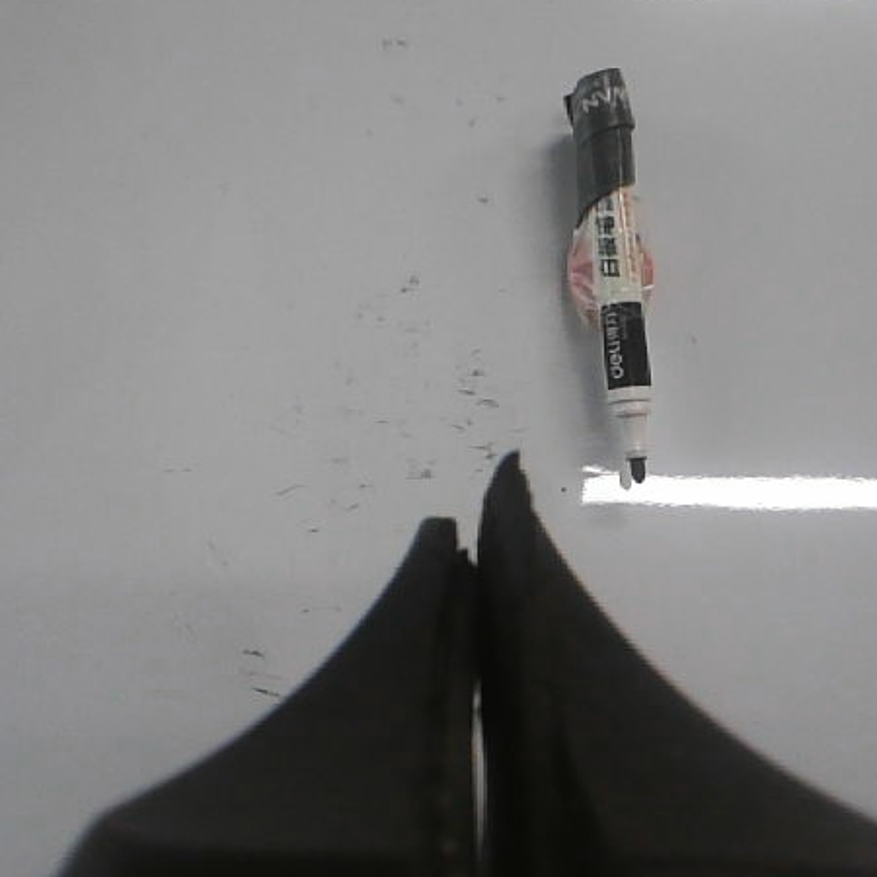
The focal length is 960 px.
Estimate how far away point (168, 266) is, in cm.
34.7
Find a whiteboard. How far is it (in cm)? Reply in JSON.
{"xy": [151, 232], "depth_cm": 34.9}
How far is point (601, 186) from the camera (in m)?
0.318
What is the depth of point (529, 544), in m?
0.104
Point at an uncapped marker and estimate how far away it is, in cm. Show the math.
Location: (610, 273)
Opposite edges: (585, 77), (637, 481)
Size in the image = √((637 - 585)² + (481 - 77)²) = 407 px
Actual size ≈ 13.6 cm
Depth = focal length × actual size / size in the image = 960 × 13.6 / 407 = 32.1 cm
